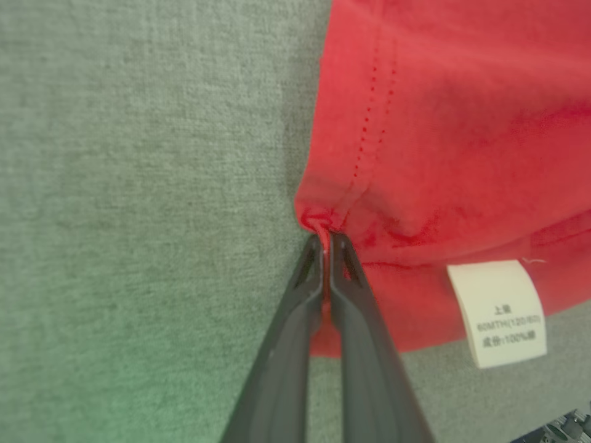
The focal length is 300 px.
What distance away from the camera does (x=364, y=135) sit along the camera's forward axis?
0.087 meters

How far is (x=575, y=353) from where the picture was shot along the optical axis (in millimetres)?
131

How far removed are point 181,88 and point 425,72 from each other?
0.235 ft

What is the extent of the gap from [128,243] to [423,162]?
0.299 feet

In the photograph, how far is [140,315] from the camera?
0.273 feet

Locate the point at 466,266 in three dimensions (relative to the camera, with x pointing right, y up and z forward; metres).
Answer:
(0.062, -0.016, 0.100)

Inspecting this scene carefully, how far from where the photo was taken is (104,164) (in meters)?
0.081

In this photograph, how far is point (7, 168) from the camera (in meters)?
0.077

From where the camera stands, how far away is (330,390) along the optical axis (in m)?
0.095

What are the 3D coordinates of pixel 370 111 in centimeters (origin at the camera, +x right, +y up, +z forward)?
(2.2, 3.3, 8.6)

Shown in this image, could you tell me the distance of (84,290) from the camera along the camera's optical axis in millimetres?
80

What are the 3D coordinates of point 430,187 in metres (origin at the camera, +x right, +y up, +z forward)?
(0.046, 0.012, 0.097)

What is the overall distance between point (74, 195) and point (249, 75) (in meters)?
0.058

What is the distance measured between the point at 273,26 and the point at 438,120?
59 mm

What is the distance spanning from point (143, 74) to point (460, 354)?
0.483 feet

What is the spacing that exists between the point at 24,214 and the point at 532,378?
0.201 m

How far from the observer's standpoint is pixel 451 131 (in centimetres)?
9.4

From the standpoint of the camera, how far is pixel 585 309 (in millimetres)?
133

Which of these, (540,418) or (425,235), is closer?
(425,235)
